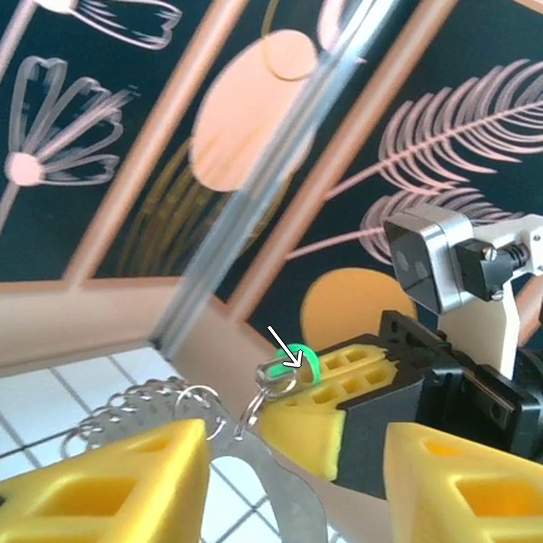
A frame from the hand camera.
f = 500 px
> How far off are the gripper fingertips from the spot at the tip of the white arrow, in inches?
4.9 inches
